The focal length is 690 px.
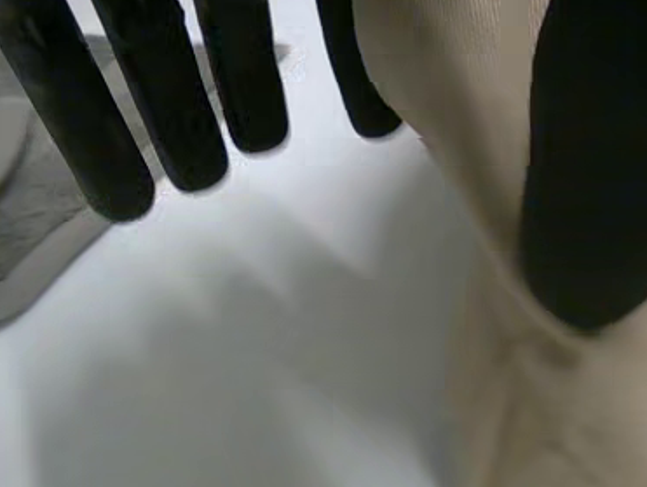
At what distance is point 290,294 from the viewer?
203mm

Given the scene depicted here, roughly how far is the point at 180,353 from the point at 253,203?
0.241 ft

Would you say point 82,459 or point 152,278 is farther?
point 152,278

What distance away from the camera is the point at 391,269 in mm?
203

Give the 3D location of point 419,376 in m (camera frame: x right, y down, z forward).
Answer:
(0.024, 0.033, 0.169)

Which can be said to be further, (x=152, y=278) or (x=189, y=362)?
(x=152, y=278)

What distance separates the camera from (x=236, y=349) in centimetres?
18.8

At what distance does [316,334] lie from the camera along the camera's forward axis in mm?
187

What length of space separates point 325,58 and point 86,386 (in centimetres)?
21.4

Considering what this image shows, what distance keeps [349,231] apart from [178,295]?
0.06 m

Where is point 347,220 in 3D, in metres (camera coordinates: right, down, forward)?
(0.008, -0.008, 0.228)

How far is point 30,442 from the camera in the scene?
175mm

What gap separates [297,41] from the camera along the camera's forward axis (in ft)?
1.22

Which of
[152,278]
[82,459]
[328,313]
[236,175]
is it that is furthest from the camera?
[236,175]

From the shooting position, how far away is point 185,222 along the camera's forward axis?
0.24 meters

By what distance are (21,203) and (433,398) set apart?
180mm

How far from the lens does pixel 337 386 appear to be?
171mm

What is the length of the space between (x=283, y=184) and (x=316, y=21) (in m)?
0.17

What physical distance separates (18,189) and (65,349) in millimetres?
97

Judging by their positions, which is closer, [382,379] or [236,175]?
[382,379]

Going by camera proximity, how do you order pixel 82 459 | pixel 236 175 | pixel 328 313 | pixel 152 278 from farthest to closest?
pixel 236 175 → pixel 152 278 → pixel 328 313 → pixel 82 459

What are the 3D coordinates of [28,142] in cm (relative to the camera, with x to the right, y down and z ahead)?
(-12.8, -4.4, 30.0)

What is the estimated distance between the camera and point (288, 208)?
241mm
